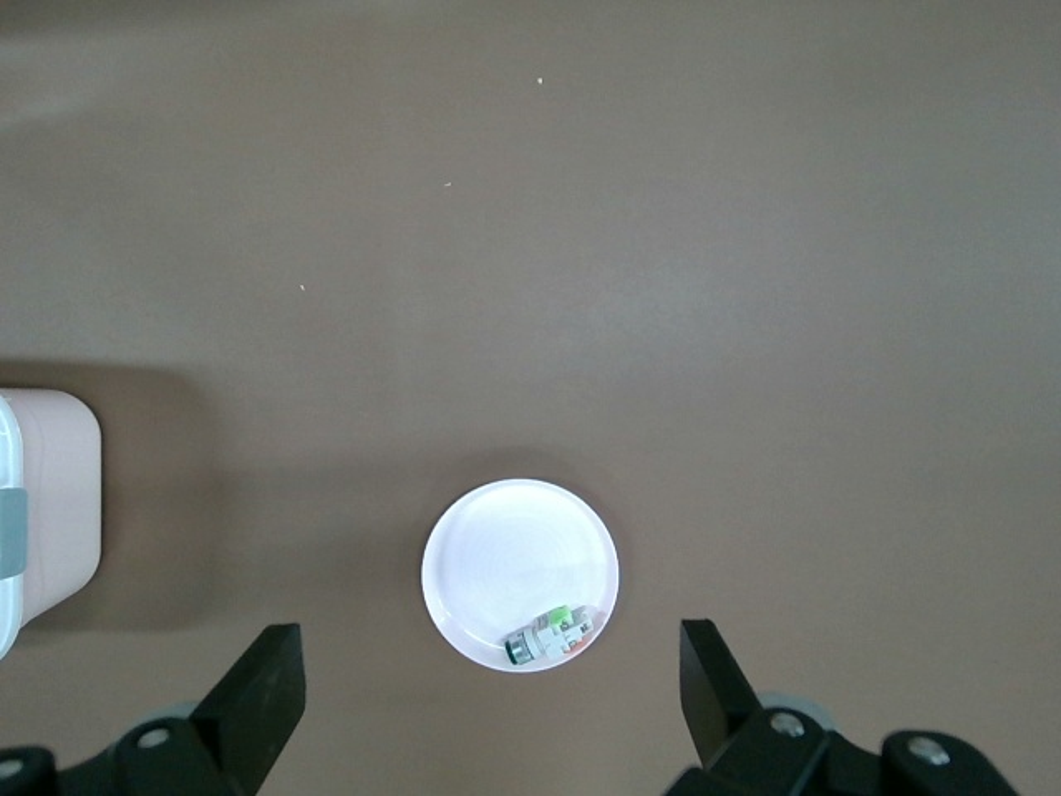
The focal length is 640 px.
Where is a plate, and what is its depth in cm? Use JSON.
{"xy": [518, 551], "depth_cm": 61.2}
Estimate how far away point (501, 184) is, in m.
0.598
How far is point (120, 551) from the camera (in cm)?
61.6
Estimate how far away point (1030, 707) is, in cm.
62.1
